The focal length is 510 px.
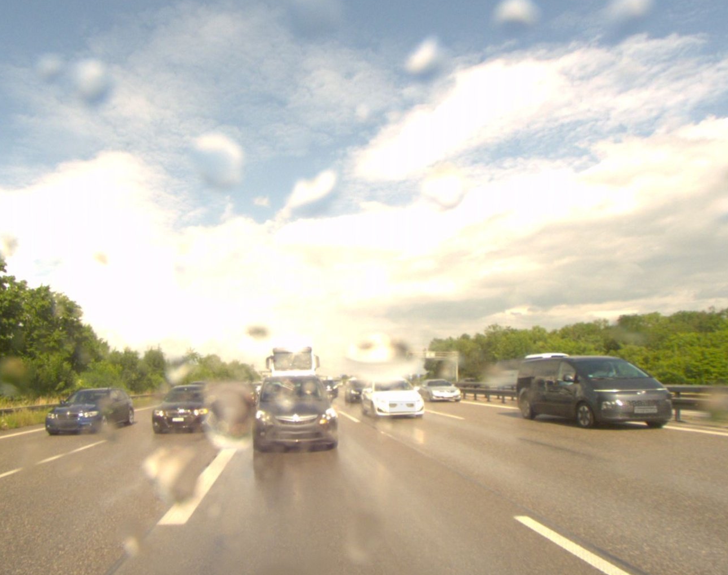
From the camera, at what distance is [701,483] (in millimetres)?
7756

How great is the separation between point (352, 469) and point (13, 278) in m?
19.6

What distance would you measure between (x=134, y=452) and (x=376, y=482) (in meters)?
6.51

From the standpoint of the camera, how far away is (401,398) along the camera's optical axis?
728 inches

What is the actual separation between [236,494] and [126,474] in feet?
9.36

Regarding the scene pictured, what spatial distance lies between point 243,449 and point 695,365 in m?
71.8

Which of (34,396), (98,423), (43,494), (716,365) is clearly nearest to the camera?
(43,494)

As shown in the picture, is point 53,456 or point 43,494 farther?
point 53,456

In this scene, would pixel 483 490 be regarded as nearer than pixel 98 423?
Yes

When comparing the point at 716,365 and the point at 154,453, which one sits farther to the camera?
the point at 716,365

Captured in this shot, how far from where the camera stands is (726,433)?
13714mm

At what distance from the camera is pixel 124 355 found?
43.8 m

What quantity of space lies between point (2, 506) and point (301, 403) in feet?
20.9

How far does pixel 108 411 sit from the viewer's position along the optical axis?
14.9 m

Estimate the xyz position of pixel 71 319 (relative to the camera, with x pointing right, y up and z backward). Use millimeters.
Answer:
(-22986, -2271, -37297)

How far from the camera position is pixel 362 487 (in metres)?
7.36

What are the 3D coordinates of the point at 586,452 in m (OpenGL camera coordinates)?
(4.23, -3.28, -10.46)

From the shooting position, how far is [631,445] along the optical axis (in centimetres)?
1166

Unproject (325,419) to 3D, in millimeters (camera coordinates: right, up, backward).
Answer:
(-891, -2837, -10781)

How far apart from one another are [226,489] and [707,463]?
8109mm

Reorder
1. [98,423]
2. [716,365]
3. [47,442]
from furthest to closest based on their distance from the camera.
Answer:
1. [716,365]
2. [98,423]
3. [47,442]

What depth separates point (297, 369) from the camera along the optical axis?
28.2m

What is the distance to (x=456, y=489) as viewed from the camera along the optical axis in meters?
7.18
